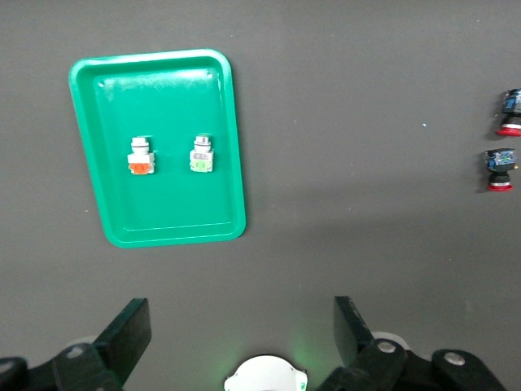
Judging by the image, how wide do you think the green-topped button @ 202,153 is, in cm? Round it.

Best guess: 4 cm.

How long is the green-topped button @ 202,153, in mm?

63 mm, roughly.

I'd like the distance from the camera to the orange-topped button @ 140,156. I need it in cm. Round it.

It's 54 cm away.

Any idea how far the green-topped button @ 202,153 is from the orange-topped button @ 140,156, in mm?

roughly 107 mm

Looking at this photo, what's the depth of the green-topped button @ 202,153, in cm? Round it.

Roughly 54 cm.

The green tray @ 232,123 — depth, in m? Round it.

I'd estimate 0.53 m.

